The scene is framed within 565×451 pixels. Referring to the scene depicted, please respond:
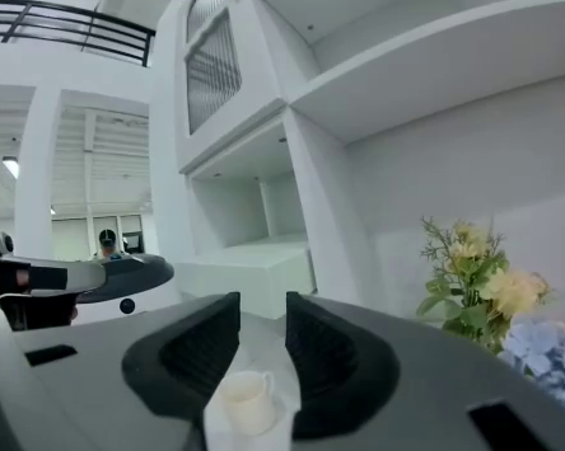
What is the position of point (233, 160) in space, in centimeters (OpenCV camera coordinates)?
(-8.9, -11.7, 32.7)

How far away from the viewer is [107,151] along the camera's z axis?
177.4 centimetres

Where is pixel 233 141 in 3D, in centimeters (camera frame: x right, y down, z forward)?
(-7.8, -13.3, 28.1)

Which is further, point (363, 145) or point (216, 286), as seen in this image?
point (363, 145)

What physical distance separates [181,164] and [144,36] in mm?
2594

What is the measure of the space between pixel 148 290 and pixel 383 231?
2.422 feet

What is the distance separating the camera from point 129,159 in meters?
2.178

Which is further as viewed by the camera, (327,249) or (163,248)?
(163,248)

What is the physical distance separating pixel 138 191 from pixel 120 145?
1783 millimetres

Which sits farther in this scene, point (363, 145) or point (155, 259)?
point (155, 259)

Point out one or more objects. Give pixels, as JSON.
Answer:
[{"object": "bouquet", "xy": [481, 267]}, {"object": "cup", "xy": [242, 400]}]

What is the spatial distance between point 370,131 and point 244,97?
0.863ft

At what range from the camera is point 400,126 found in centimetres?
33.6

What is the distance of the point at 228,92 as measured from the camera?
0.863 feet

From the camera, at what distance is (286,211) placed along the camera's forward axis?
20.15 inches

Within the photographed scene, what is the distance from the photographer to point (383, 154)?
1.207 feet

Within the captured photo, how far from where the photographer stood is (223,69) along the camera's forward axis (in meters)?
0.263

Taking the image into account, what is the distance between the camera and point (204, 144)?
304mm
